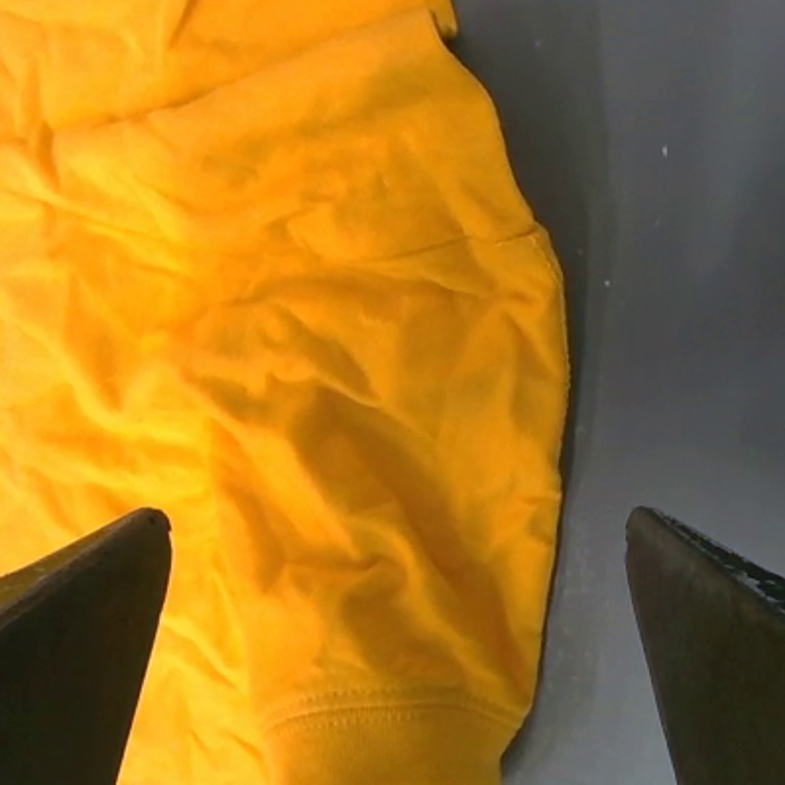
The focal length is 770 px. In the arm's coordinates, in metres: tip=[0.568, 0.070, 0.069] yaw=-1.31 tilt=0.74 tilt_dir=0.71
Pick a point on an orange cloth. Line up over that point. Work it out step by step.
Orange cloth: at (160, 223)
Spot straight below the gripper: (451, 478)
Offset right in the image ≈ -0.078 m
Offset up in the image ≈ 0.058 m
Image right, in the arm's axes = (cos(yaw), sin(yaw)) = (cos(-1.31), sin(-1.31)) = (0.258, -0.966)
Image up, in the arm's axes = (-sin(yaw), cos(yaw)) = (0.966, 0.258)
Move = offset right · image right + offset up · image up = -0.078 · (0.258, -0.966) + 0.058 · (0.966, 0.258) = (0.036, 0.090) m
New position = tip + move = (0.568, 0.070) + (0.036, 0.090) = (0.604, 0.160) m
Length of the move = √(0.036² + 0.090²) = 0.097 m
Already lined up (within 0.02 m)? 0.097 ≥ 0.02, so no
